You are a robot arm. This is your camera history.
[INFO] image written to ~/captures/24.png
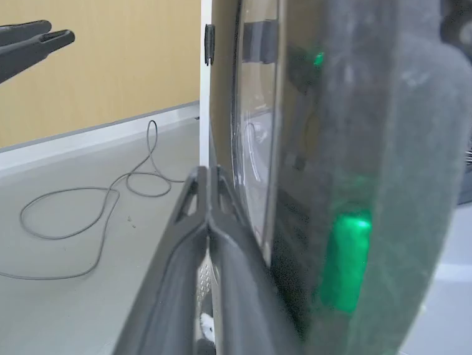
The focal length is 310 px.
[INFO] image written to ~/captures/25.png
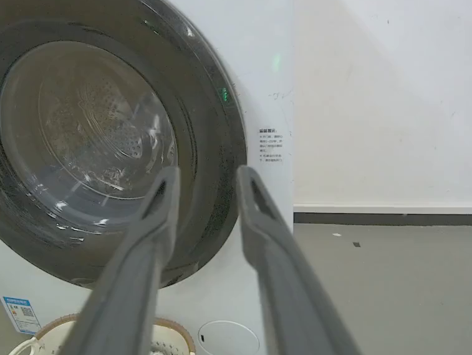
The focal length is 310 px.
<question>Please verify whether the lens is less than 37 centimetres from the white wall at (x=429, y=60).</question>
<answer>no</answer>
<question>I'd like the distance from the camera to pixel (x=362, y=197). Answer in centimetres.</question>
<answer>98.4</answer>
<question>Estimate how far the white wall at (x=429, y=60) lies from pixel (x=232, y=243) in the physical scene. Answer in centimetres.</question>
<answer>70.1</answer>
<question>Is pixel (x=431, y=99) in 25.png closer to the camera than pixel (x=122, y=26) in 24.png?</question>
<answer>yes</answer>
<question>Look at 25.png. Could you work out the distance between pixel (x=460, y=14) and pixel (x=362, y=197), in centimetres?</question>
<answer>53.0</answer>
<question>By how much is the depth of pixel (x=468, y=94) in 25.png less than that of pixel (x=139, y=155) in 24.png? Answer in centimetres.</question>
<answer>22.7</answer>
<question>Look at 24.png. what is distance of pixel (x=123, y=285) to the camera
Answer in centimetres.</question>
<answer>64.4</answer>
